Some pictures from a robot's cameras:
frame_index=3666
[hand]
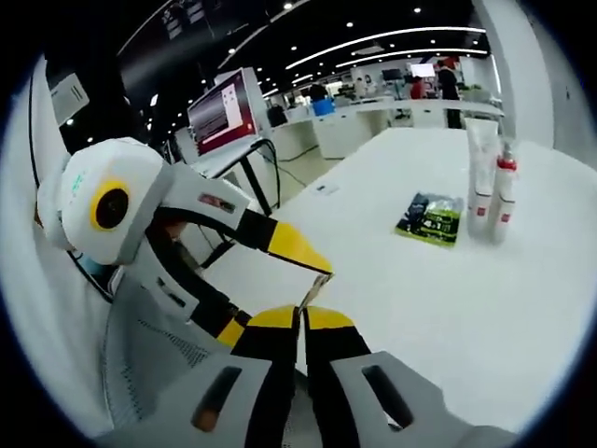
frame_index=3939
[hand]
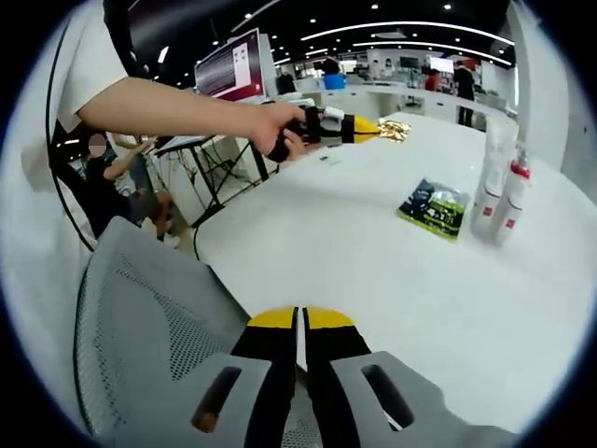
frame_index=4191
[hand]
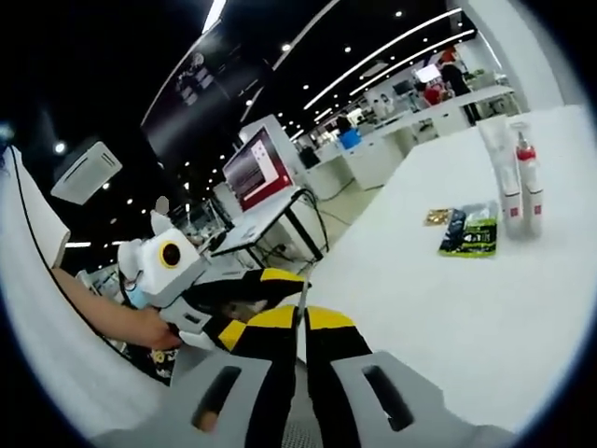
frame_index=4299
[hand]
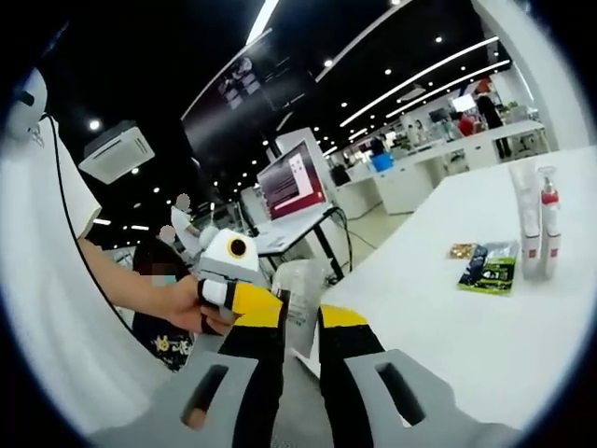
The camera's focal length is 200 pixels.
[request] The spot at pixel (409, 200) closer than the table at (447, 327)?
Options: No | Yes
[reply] No
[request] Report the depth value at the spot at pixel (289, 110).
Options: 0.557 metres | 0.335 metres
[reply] 0.557 metres
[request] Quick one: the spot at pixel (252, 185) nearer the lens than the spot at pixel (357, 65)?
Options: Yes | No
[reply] No
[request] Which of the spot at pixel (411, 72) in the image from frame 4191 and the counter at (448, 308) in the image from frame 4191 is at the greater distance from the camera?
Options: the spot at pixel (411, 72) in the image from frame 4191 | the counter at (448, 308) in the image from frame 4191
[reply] the spot at pixel (411, 72) in the image from frame 4191
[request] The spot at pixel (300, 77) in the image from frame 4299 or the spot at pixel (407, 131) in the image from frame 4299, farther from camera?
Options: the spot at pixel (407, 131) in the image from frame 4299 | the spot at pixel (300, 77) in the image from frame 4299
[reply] the spot at pixel (407, 131) in the image from frame 4299
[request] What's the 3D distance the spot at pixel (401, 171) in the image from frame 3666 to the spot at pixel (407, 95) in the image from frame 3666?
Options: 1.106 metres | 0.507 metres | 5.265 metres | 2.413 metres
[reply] 5.265 metres
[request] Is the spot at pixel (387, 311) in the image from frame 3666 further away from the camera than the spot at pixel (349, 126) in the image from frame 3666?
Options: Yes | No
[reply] No
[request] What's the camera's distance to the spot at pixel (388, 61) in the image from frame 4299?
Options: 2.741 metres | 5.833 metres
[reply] 2.741 metres
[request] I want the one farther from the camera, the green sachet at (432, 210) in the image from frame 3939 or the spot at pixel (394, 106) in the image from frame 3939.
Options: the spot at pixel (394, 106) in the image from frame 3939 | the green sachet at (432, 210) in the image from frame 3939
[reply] the spot at pixel (394, 106) in the image from frame 3939
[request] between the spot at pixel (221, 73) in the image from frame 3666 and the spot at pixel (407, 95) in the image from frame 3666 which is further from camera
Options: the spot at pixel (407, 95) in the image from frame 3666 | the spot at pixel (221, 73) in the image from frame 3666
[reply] the spot at pixel (407, 95) in the image from frame 3666
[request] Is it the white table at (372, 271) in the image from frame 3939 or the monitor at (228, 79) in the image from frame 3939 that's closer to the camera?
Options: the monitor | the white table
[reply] the white table
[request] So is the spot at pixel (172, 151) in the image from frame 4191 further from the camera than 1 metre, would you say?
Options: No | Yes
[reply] No
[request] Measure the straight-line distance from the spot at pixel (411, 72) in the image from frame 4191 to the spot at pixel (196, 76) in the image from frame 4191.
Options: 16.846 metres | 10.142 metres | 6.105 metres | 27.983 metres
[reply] 6.105 metres
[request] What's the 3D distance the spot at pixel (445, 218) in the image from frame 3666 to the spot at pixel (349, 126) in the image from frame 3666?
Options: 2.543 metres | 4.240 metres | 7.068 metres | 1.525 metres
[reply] 2.543 metres
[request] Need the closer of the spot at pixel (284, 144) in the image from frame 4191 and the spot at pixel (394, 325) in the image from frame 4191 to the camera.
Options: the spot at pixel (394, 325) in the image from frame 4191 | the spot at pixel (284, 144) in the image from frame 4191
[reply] the spot at pixel (394, 325) in the image from frame 4191
